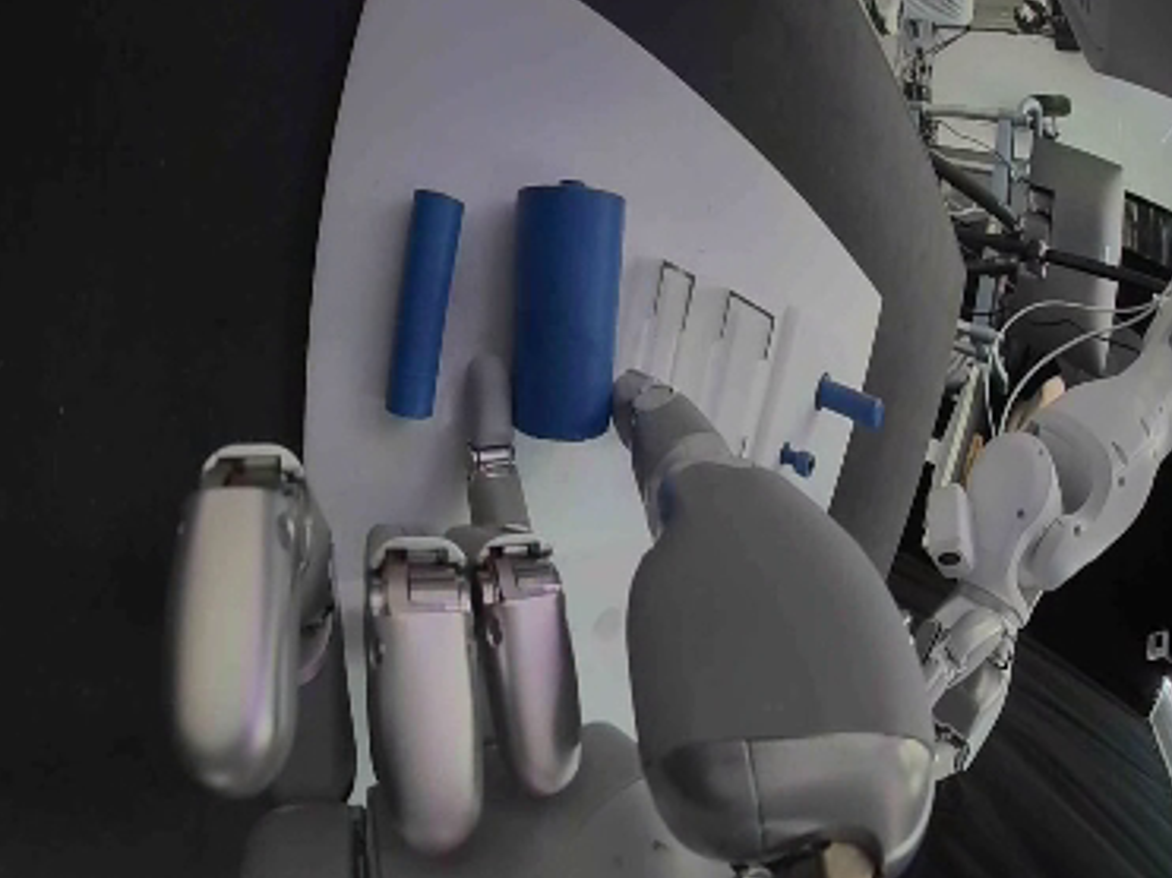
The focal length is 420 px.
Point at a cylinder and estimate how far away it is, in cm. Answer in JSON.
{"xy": [570, 238], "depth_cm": 11.3}
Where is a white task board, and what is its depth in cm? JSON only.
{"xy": [475, 80], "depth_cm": 10.6}
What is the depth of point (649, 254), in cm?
16.1
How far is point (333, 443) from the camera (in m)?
0.11
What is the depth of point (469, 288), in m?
0.13
